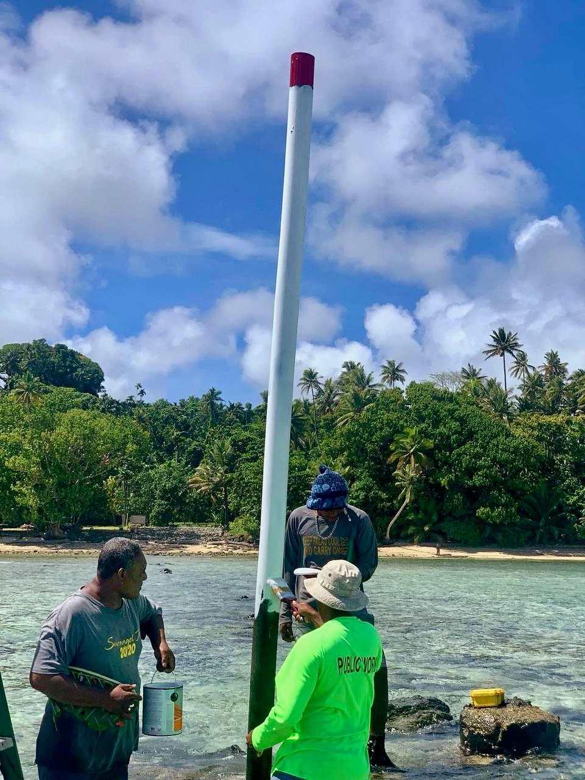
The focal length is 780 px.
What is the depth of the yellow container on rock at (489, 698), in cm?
775.0
